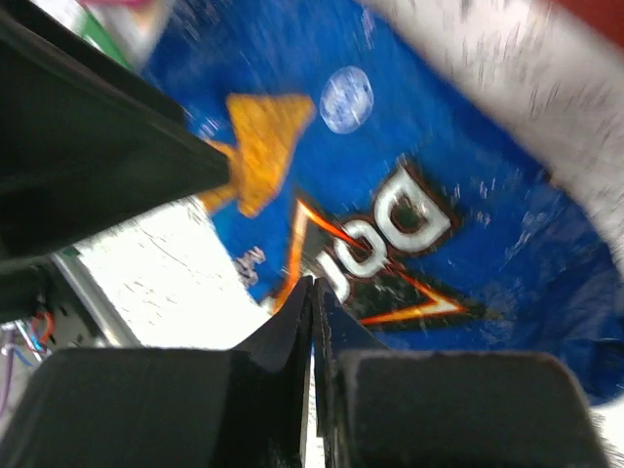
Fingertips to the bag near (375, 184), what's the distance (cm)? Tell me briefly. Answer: Looks like 7 centimeters.
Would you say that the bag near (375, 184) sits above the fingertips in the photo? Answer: Yes.
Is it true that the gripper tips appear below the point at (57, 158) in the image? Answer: Yes.
